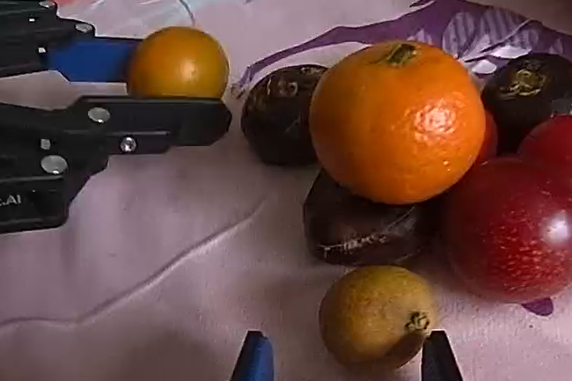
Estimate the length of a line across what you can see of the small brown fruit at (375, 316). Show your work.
Actual size ≈ 2.9 cm
Edge pixels: (339, 364), (411, 271)
Apparent size = sqrt((411 - 339)^2 + (364 - 271)^2) = 118 px
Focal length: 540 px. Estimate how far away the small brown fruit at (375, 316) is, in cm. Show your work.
Distance = focal length * actual size / apparent size = 540 * 2.9 / 118 = 13.3 cm
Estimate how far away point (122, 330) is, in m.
0.156
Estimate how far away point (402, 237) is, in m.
0.145
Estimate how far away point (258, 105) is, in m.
0.193
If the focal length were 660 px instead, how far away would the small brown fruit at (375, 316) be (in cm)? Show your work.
Distance = focal length * actual size / apparent size = 660 * 2.9 / 118 = 16.2 cm
